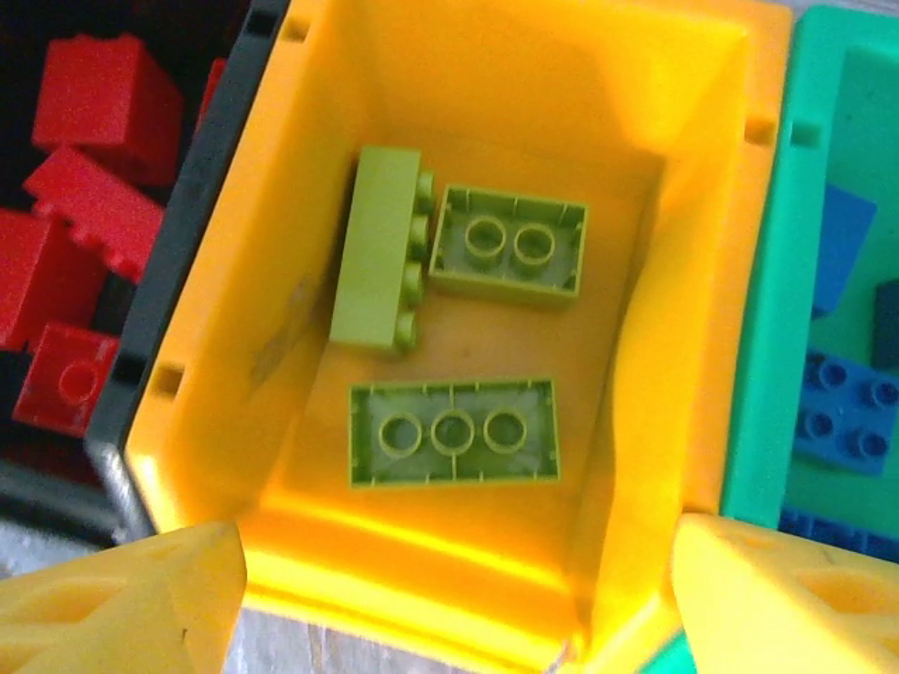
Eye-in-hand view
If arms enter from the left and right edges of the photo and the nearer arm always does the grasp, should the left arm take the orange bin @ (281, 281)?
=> Yes
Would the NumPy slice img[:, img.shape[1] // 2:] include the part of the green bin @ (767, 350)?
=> Yes
